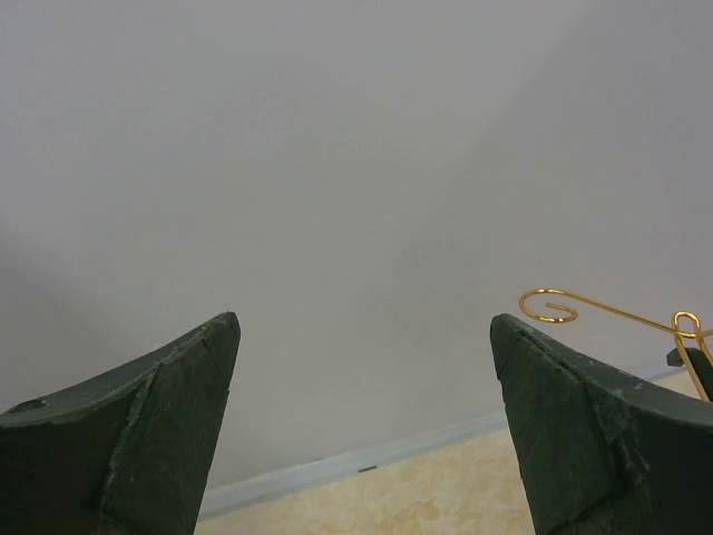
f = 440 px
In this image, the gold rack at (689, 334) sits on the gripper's right.
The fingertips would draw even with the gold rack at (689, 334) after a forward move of 10.0 centimetres.
